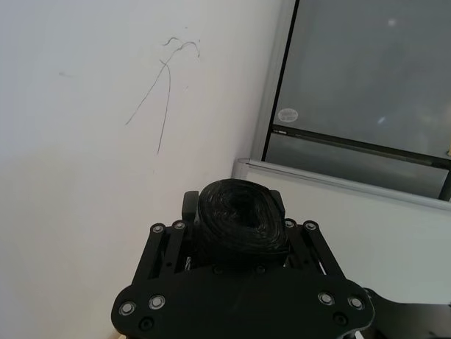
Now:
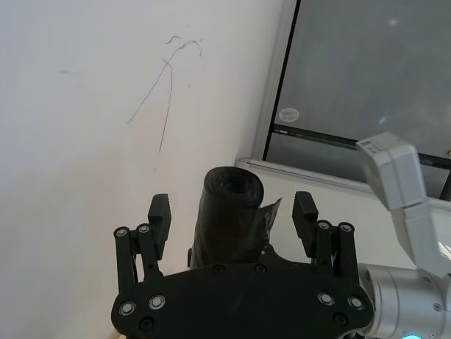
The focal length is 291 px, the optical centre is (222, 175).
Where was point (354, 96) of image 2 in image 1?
[353, 96]
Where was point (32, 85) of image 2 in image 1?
[30, 88]
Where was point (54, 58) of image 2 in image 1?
[52, 61]
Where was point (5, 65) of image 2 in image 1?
[2, 68]
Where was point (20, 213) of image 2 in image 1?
[17, 215]
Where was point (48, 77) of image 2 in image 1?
[45, 80]
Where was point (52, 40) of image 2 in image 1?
[49, 43]
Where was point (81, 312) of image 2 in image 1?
[79, 313]
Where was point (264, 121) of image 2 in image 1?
[263, 122]
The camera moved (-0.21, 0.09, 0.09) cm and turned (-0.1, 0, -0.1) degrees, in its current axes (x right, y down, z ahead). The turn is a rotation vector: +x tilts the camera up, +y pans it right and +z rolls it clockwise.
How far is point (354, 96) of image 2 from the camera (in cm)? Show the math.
Match in image 1: (353, 96)
Lens distortion: small
With the camera's turn undone = (353, 96) rotated by (0.1, 0, 0.1) degrees = (353, 96)
Disparity in x = 353 - 354 = -1 px, too small to triangulate
Estimated depth: about 105.4 cm
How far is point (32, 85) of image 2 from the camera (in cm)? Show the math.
Match in image 1: (30, 88)
Lens distortion: small
With the camera's turn undone = (30, 88) rotated by (0.1, 0, 0.1) degrees = (30, 87)
Disparity in x = 30 - 32 = -2 px, too small to triangulate
Estimated depth: about 18.7 cm
